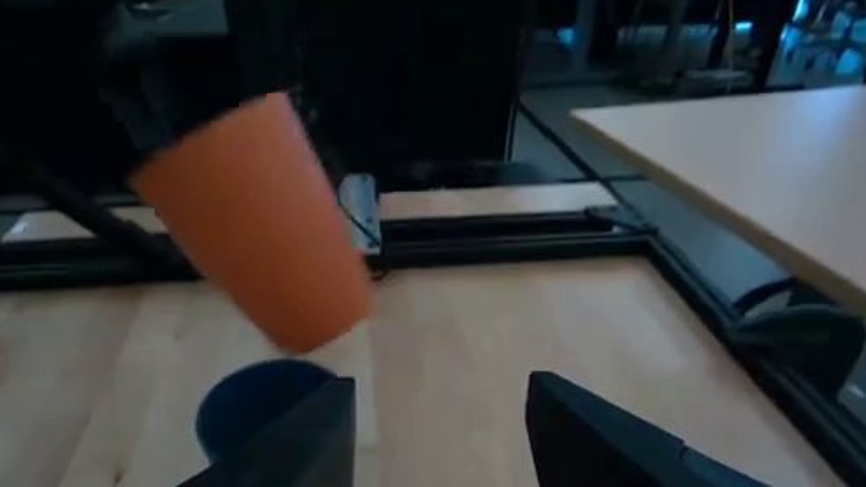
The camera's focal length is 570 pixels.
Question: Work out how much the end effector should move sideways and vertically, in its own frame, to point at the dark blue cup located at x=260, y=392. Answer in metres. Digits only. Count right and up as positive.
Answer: [-0.082, -0.108]

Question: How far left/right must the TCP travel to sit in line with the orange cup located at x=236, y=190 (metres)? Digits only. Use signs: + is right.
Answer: -0.070

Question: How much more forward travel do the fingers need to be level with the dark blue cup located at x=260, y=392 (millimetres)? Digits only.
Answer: 188

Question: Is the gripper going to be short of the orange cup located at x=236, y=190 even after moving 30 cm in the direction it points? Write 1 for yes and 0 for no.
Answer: 0

